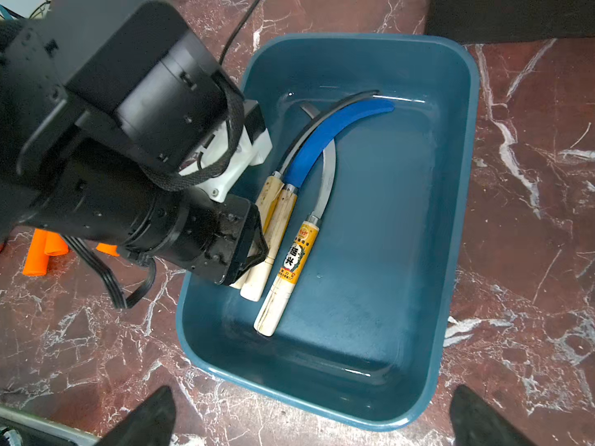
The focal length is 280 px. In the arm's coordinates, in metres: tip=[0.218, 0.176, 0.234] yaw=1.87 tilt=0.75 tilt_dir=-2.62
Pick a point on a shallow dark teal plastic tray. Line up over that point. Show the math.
Shallow dark teal plastic tray: pixel (348, 361)
Going straight down, the gripper lands at: (351, 347)
Gap right in the image ~ -0.004 m
Gap up in the image ~ -0.012 m
Image right, in the arm's axes = (cos(yaw), sin(yaw)) = (cos(1.87), sin(1.87)) = (-0.295, 0.956)
Image up, in the arm's axes = (-sin(yaw), cos(yaw)) = (-0.956, -0.295)
Move = gap right * image right + gap up * image up = -0.004 * (-0.295, 0.956) + (-0.012) * (-0.956, -0.295) = (0.013, 0.000) m
Goal = tip + move = (0.218, 0.176) + (0.013, 0.000) = (0.231, 0.176) m
Distance to move = sqrt(0.013**2 + 0.000**2) = 0.013 m
Already lined up (within 0.02 m)? 0.013 < 0.02, so yes
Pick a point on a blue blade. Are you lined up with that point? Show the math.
Blue blade: pixel (359, 110)
Going straight down, the gripper lands at: (351, 347)
Gap right in the image ~ 0.020 m
Gap up in the image ~ 0.267 m
Image right, in the arm's axes = (cos(yaw), sin(yaw)) = (cos(1.87), sin(1.87)) = (-0.295, 0.956)
Image up, in the arm's axes = (-sin(yaw), cos(yaw)) = (-0.956, -0.295)
Move = gap right * image right + gap up * image up = 0.020 * (-0.295, 0.956) + 0.267 * (-0.956, -0.295) = (-0.261, -0.060) m
Goal = tip + move = (0.218, 0.176) + (-0.261, -0.060) = (-0.043, 0.116) m
Distance to move = sqrt((-0.261)**2 + (-0.060)**2) = 0.268 m
Lined up (within 0.02 m)? 0.268 >= 0.02, so no
